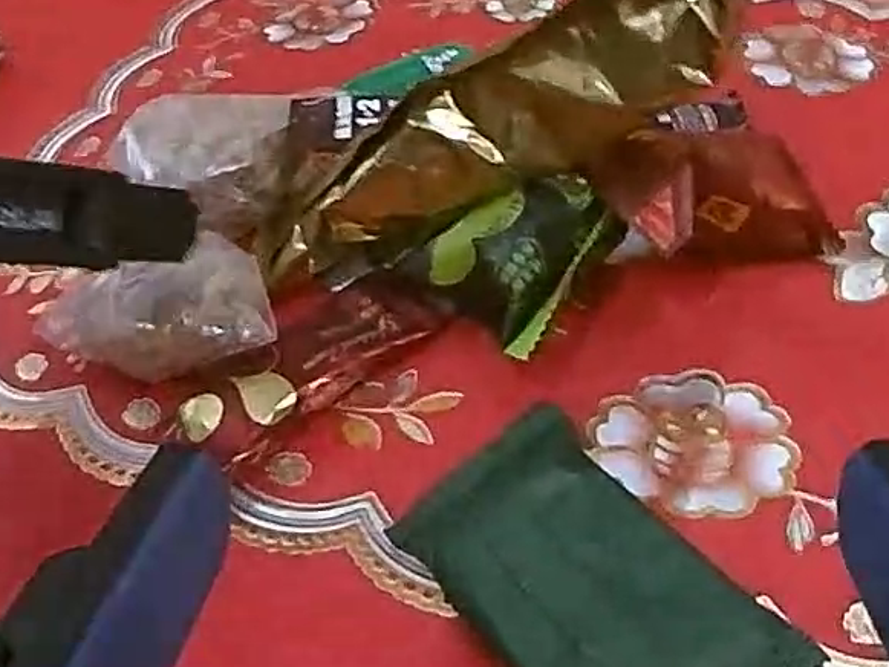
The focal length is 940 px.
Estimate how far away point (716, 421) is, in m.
0.230
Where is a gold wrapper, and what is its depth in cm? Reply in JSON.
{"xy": [539, 106], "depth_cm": 23.2}
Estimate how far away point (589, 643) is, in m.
0.182
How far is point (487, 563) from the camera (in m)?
0.199
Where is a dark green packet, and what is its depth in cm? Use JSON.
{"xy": [623, 631], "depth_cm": 18.4}
